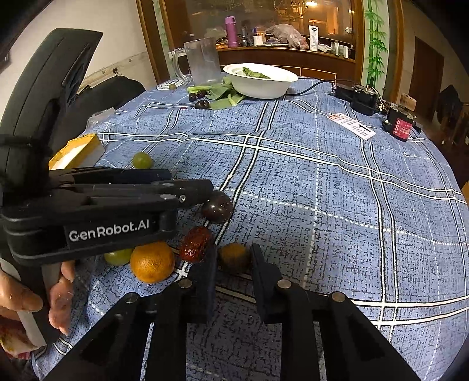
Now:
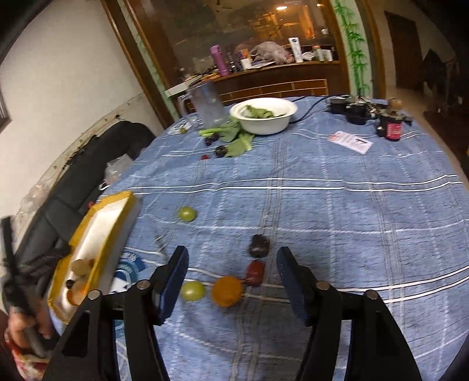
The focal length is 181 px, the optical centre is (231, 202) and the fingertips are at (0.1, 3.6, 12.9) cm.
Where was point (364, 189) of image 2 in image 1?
[363, 174]
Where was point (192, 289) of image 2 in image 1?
[118, 251]
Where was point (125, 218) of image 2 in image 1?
[81, 161]
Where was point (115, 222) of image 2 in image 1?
[68, 164]
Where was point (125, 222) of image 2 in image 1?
[79, 165]
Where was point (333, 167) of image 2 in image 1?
[327, 142]
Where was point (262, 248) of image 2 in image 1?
[218, 209]
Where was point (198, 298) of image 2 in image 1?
[120, 263]
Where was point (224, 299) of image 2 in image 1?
[143, 271]
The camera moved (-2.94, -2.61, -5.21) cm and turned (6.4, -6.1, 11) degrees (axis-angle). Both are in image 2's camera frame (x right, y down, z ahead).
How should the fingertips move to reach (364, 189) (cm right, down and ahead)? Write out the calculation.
Same point in image 1: (363, 174)
Lens distortion: too large to triangulate
Depth ~ 20.4 cm
Right of the camera ~ 18.9 cm
Down from the camera ~ -1.8 cm
Offset = (right, down, depth) - fingertips = (18.9, -1.8, 20.4) - (0.1, 3.6, 12.9) = (18.8, -5.4, 7.5) cm
Between the fingers? no
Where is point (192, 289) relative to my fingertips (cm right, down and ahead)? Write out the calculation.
Same point in image 1: (118, 251)
Lens distortion: too large to triangulate
Depth ~ 17.4 cm
Right of the camera ~ -4.2 cm
Down from the camera ~ 9.3 cm
Offset = (right, down, depth) - fingertips = (-4.2, 9.3, 17.4) - (0.1, 3.6, 12.9) = (-4.3, 5.7, 4.5) cm
Between the fingers? no
